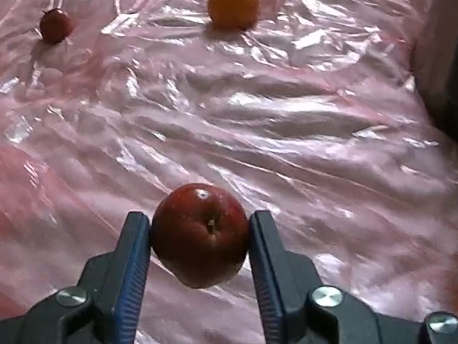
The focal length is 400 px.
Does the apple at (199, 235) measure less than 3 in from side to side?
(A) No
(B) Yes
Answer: B
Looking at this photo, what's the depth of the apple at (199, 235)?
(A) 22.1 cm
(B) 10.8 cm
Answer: B
